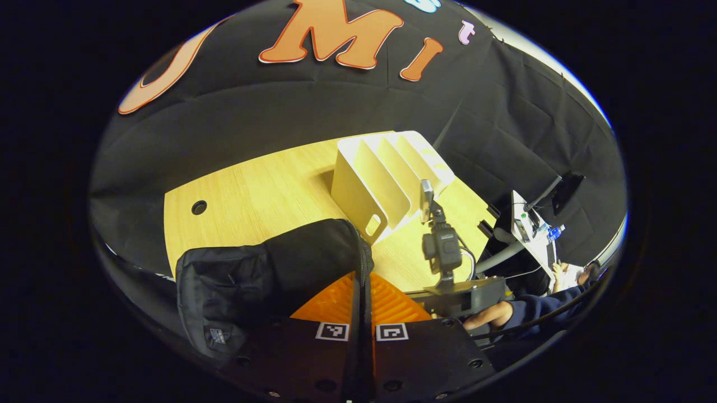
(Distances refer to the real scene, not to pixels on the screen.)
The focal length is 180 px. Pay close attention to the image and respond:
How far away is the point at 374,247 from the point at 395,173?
0.258m

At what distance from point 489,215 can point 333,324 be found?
91.6cm

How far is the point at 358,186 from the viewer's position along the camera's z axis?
402 mm

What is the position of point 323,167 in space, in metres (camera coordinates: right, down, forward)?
(-0.119, -0.155, 0.610)

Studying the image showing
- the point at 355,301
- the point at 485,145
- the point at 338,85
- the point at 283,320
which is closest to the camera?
the point at 283,320

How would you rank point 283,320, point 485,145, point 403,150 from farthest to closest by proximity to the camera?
point 485,145 → point 403,150 → point 283,320

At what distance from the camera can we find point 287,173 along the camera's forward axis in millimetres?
548

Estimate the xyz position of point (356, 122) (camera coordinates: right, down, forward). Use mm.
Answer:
(-4, -400, 688)

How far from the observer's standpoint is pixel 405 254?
18.56 inches

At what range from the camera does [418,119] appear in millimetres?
847

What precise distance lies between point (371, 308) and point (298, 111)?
1.938 feet

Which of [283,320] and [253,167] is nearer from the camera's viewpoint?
[283,320]

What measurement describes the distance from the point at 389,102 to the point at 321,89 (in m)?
0.350

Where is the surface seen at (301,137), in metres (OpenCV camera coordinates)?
(-0.205, -0.286, 0.594)

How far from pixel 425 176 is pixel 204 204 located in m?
0.703

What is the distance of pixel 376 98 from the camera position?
595 mm

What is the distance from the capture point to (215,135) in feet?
1.169

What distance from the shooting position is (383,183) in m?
0.458

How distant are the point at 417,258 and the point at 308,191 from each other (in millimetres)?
390

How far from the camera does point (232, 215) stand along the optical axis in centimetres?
40.0

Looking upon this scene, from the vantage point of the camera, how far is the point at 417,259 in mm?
469

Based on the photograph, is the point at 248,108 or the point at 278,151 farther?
the point at 278,151

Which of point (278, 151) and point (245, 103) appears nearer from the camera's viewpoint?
point (245, 103)
